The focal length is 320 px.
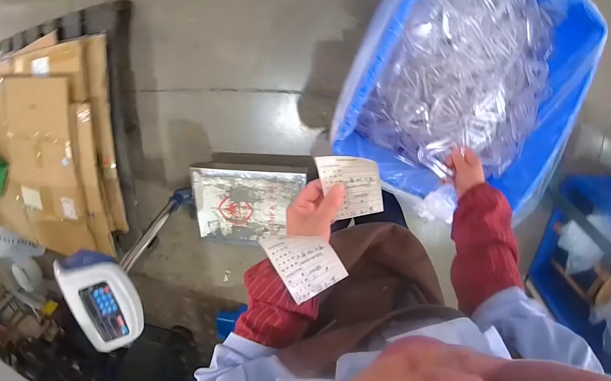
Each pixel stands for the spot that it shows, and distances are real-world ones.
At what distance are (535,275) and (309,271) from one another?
1.643 meters

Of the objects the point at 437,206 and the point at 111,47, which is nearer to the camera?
the point at 437,206

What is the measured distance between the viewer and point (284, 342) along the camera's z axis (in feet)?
1.199

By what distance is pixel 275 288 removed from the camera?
353 millimetres

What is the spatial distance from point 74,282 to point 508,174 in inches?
46.95

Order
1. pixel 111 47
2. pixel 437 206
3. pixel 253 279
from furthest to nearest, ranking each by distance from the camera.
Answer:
1. pixel 111 47
2. pixel 437 206
3. pixel 253 279

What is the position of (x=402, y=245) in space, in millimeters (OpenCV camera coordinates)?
(193, 111, 608)

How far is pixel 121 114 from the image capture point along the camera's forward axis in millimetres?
979

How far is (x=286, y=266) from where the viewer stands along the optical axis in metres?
0.365

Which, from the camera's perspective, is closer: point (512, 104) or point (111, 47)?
point (512, 104)

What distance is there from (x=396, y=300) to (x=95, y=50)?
3.686 feet

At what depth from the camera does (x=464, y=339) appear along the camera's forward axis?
0.556 feet

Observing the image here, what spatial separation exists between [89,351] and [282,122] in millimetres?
1537

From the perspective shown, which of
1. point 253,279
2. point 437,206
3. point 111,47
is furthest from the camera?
point 111,47

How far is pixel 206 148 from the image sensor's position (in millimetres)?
1130

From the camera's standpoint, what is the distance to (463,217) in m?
0.476

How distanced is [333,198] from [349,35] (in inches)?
29.61

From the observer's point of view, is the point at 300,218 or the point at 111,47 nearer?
the point at 300,218

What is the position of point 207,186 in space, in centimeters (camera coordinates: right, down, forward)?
(-34.3, -1.1, 108.5)

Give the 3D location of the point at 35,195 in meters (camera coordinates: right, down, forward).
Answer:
(-1.149, 0.046, 0.995)

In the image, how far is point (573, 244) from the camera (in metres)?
0.943

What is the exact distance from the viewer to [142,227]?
1273 millimetres

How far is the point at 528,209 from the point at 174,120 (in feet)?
4.083
